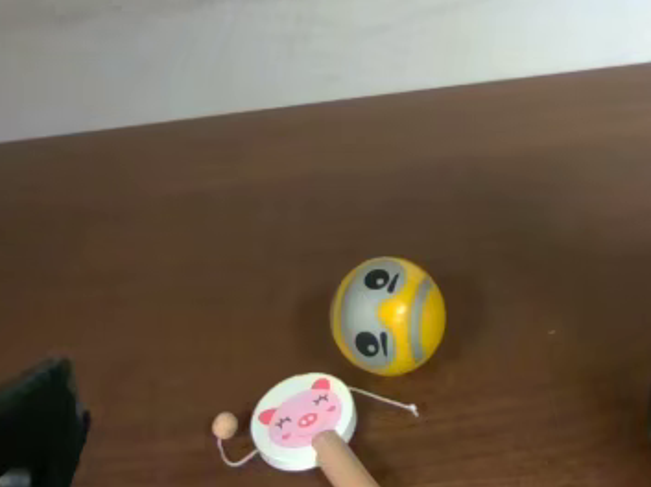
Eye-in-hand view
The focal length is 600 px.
Cutting away the image from the top down, is the wooden handle at pixel (336,465) gone before the yellow face ball at pixel (390,301)?
=> No
If this image loads line by line from the bottom up, which of the yellow face ball at pixel (390,301) or the pig-faced rattle drum at pixel (303,421) appears on screen first?
=> The pig-faced rattle drum
